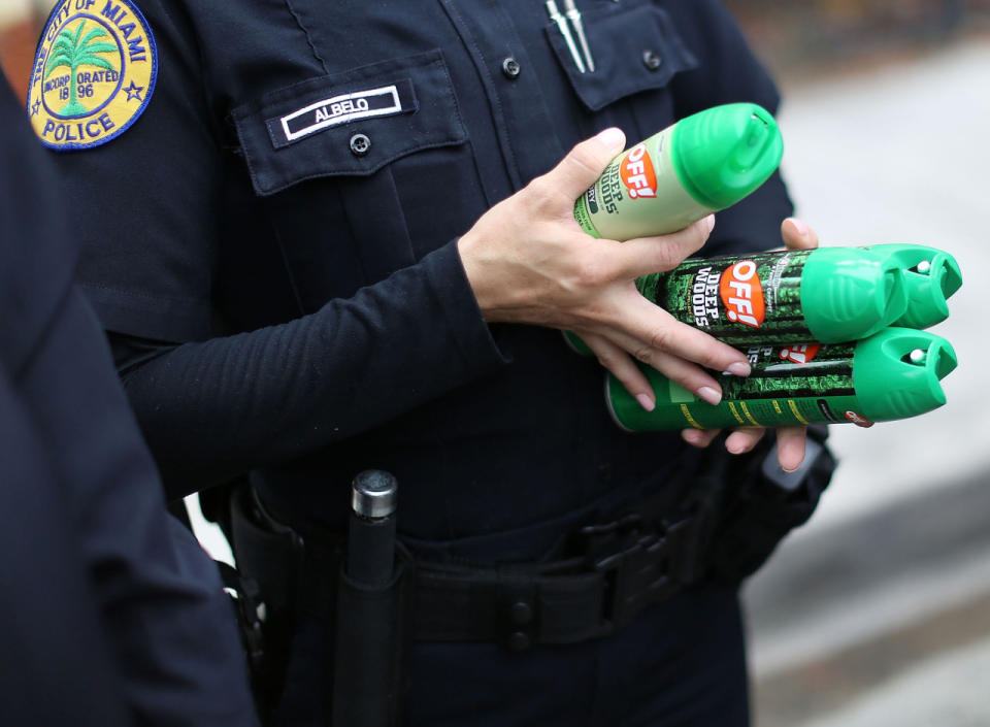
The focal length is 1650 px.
depth from camera for the belt buckle at (x=630, y=566)
Use cm. Round it. Reply in plain English. Answer: 110 cm or so.
depth from camera for the name tag at (x=341, y=111)
Use cm. Round it. Reply in plain English. Answer: 101 cm or so.
depth from camera for the black duty belt at (x=501, y=592)
Use cm. Round it. Reply in plain English. Answer: 107 cm or so.
depth from camera for the green spray cap at (x=725, y=153)
Use cm. Round it. Reply in plain English. Answer: 91 cm or so.
depth from camera for the surface at (x=203, y=620)
Use cm. Round it. Reply in plain English. Answer: 79 cm or so.
depth from camera for the insect repellent can at (x=806, y=387)
Use cm. Round it. Reply in plain English. Answer: 98 cm or so.
The surface at (x=151, y=65) is how far from the camera (cm)? Round it. Reply in plain English. Answer: I'd say 97 cm.
Between the black duty belt at (x=501, y=592) and the green spray cap at (x=725, y=153), what's the distance (cm)? Round it. Reply in plain English. Answer: About 33 cm.
